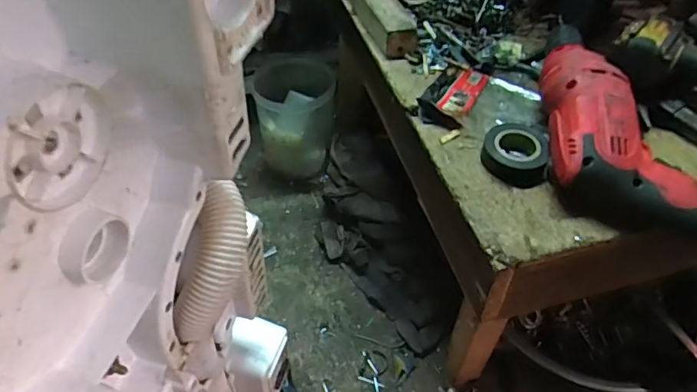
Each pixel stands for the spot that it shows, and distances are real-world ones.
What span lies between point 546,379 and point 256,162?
598mm

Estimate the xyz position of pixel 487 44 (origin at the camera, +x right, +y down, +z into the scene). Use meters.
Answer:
(0.165, -0.180, 0.591)

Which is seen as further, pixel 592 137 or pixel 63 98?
pixel 592 137

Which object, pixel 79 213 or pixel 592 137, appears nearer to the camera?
pixel 79 213

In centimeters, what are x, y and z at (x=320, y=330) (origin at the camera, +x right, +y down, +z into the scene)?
(-4.0, 19.3, 71.6)

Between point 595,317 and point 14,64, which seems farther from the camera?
point 595,317

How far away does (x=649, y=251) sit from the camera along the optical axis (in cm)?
49.2

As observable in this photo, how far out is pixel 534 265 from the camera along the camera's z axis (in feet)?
1.347

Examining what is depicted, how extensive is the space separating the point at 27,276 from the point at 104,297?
10.5 cm

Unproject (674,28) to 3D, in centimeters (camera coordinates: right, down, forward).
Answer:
(33.4, -17.1, 51.0)

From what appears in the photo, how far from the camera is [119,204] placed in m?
0.285

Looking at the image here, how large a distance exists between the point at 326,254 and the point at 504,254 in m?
0.420

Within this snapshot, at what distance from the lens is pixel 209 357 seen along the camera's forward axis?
1.420ft

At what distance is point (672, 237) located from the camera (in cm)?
46.0

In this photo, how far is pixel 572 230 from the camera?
42.0 cm

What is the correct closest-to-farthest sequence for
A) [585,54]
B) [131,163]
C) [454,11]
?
[131,163]
[585,54]
[454,11]

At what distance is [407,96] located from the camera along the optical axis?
53.7 centimetres

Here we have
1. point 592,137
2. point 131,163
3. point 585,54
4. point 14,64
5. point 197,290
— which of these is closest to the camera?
point 14,64

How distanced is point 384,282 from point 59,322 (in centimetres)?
53.5

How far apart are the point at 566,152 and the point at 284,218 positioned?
53.1 cm

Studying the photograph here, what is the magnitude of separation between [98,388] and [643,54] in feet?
1.699

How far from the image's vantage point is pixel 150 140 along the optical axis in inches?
11.78

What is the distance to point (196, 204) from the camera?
1.034 ft
